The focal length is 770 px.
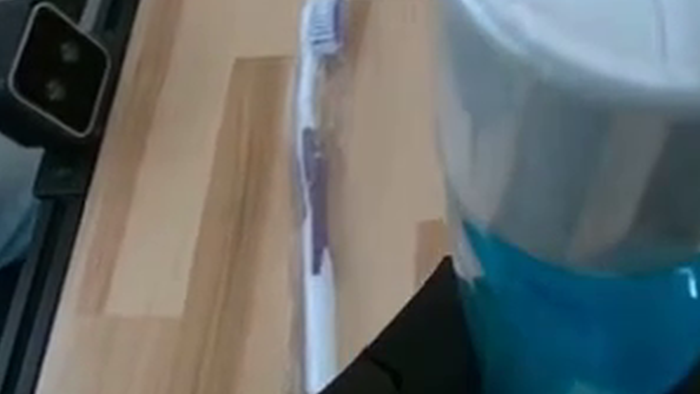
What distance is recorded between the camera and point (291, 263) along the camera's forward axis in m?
0.287

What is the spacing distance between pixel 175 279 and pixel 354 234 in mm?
71

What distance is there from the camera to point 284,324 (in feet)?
0.916

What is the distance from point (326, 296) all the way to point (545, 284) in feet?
0.693

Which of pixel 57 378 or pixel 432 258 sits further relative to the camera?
pixel 57 378

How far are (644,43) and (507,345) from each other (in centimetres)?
3.8

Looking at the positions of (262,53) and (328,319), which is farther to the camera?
(262,53)

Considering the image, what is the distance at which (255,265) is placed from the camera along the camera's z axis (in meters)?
0.292

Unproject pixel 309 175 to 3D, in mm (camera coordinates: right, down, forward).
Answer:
(-14, -8, 288)

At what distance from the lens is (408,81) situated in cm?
30.1

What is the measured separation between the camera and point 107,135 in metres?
0.340

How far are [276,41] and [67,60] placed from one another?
82 mm

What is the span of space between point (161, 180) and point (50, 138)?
4.6 centimetres

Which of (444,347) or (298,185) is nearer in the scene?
(444,347)

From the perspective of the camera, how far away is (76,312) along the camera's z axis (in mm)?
310

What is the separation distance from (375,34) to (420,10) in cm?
2.1

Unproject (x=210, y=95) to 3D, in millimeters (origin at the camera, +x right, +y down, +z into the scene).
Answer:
(-57, -43, 331)

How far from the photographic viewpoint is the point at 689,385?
6.6cm

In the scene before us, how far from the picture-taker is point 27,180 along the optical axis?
695 millimetres

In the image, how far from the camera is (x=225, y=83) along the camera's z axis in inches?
13.00

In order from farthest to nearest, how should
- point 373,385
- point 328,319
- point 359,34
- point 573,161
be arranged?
point 359,34, point 328,319, point 373,385, point 573,161

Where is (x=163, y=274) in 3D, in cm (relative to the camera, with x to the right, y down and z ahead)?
(-6.9, 2.9, 30.4)

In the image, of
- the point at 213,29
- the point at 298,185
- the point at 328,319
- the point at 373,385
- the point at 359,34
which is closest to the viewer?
the point at 373,385
